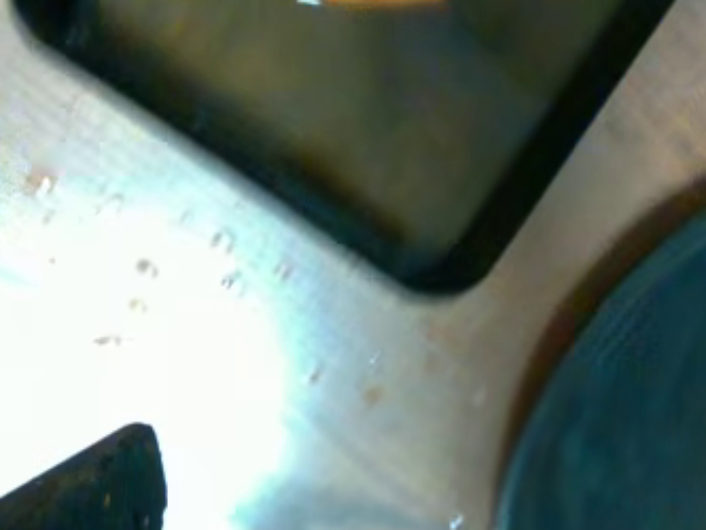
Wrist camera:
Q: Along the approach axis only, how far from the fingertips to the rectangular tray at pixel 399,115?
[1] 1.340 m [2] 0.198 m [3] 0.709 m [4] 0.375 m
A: 2
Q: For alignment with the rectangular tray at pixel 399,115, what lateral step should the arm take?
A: Left: 0.018 m
